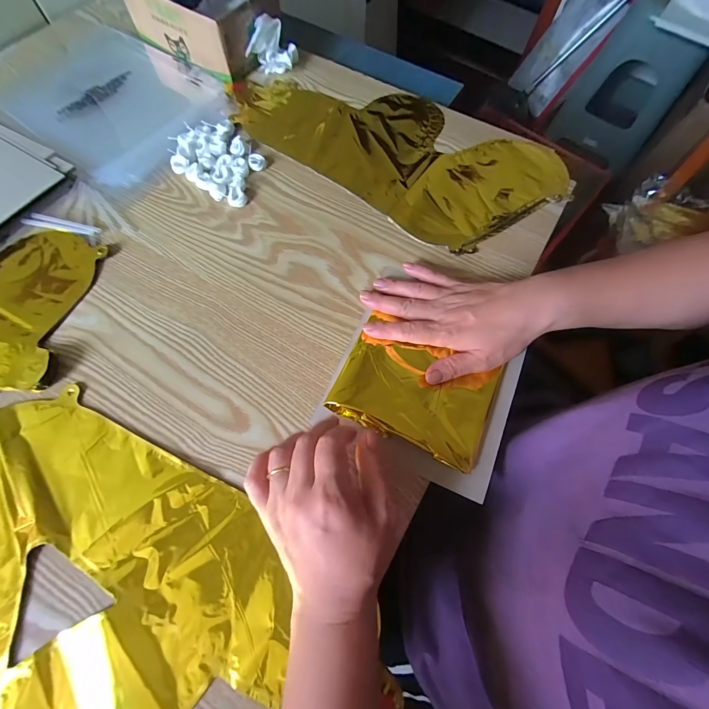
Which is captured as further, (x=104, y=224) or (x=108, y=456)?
(x=104, y=224)

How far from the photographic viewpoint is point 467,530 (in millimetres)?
321

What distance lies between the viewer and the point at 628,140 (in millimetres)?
1492

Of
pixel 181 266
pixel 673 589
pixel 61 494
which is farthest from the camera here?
pixel 181 266

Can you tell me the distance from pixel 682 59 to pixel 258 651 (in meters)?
2.091

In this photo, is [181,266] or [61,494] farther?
[181,266]

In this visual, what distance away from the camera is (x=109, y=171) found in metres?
0.423

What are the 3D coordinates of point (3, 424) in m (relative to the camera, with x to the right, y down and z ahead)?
(-0.309, 0.062, 0.300)

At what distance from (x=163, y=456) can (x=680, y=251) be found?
1.566 feet

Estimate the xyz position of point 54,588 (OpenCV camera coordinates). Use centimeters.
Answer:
(-23.1, 18.0, 26.0)

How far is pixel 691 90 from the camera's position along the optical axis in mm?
1327

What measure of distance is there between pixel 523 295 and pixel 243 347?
0.266 m

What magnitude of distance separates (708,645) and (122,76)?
2.556 ft

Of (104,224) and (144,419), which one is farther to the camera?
(104,224)

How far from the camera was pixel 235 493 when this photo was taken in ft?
0.934

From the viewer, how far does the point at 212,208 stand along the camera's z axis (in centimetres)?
40.8

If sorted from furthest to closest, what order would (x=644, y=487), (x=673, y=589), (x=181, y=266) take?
(x=181, y=266) > (x=644, y=487) > (x=673, y=589)

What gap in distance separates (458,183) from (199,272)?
12.83 inches

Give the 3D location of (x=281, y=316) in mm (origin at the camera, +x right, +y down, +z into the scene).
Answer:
(-76, -39, 353)

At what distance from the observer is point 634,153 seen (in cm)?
150.4

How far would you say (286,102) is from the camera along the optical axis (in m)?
0.486

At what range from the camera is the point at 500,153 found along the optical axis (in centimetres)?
44.7

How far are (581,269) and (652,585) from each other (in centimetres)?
24.9
